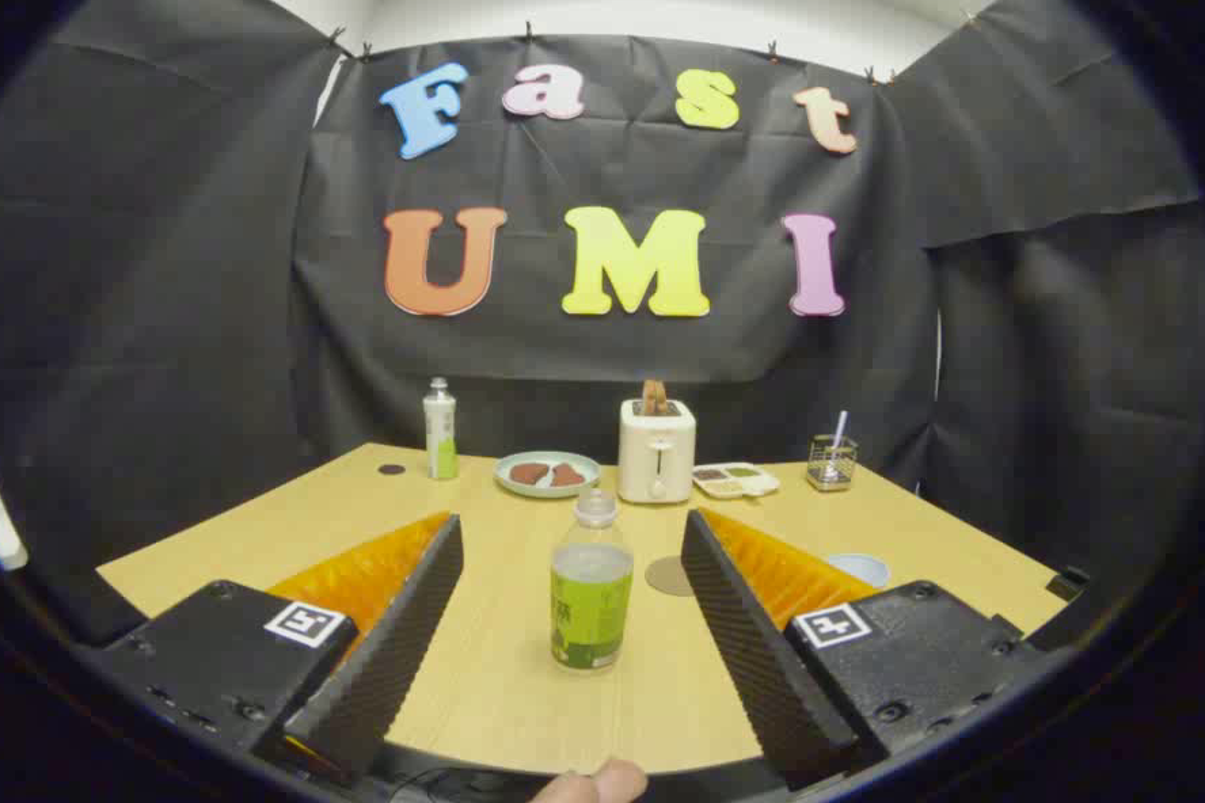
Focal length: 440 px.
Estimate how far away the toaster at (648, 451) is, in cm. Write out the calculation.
Real span: about 12.1 cm
Opposite edges: (619, 451), (693, 452)
Span in pixels = sqrt((693 - 619)^2 + (452 - 451)^2) = 74 px
Depth = focal length * real span / span in pixels = 440 * 12.1 / 74 = 71.9 cm
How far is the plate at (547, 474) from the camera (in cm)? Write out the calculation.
Real span: about 20.2 cm
Opposite edges: (494, 475), (600, 475)
Span in pixels = 600 - 494 = 106 px
Depth = focal length * real span / span in pixels = 440 * 20.2 / 106 = 83.8 cm
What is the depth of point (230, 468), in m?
0.672
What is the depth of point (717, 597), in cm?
10.2
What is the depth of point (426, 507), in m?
0.614
